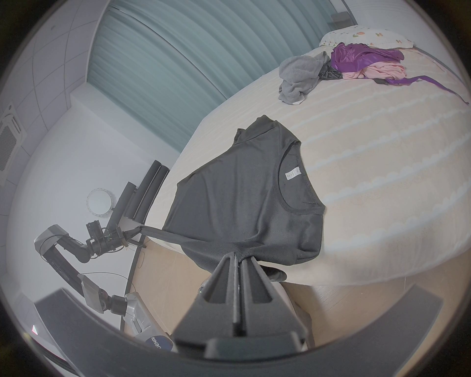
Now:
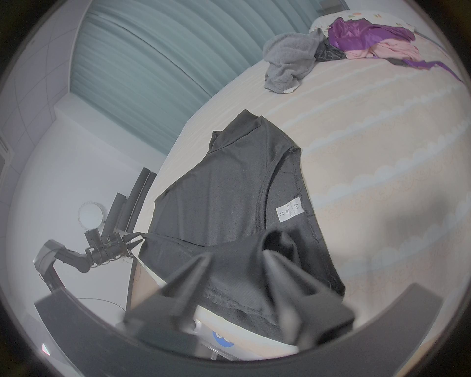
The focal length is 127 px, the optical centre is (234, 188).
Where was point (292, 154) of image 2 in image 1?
[295, 145]
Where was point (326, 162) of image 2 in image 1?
[315, 149]
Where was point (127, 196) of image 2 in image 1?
[137, 186]
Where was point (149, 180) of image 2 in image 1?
[160, 173]
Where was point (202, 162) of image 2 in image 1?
[228, 151]
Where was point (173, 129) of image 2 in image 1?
[187, 126]
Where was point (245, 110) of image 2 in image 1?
[264, 115]
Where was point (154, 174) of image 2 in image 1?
[165, 167]
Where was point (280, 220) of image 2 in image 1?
[288, 179]
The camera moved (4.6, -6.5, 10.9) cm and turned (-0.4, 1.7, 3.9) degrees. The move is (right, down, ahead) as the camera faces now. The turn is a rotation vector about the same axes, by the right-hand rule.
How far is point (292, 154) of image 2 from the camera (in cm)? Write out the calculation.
Same point in image 1: (295, 145)
Lens distortion: too large to triangulate
Depth ≈ 17.1 cm
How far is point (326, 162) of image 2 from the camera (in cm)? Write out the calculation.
Same point in image 1: (315, 149)
Lens distortion: too large to triangulate
Depth ≈ 13.6 cm
